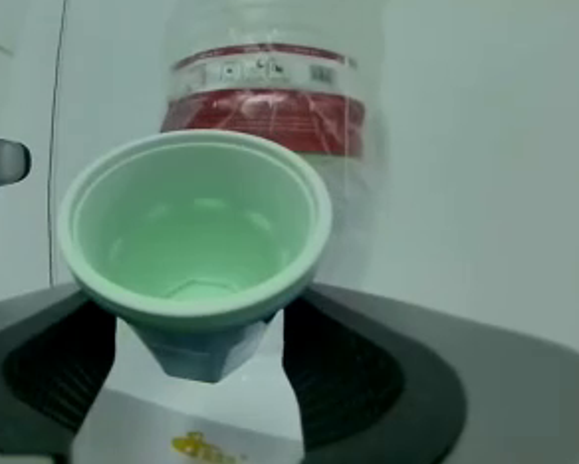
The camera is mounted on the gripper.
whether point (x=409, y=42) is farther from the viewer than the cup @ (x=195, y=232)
yep

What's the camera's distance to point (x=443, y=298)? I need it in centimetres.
about 50.2 cm

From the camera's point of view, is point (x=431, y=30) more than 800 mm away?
nope

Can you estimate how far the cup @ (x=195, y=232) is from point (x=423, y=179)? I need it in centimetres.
about 45.9 cm

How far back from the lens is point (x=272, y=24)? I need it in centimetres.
about 23.3 cm

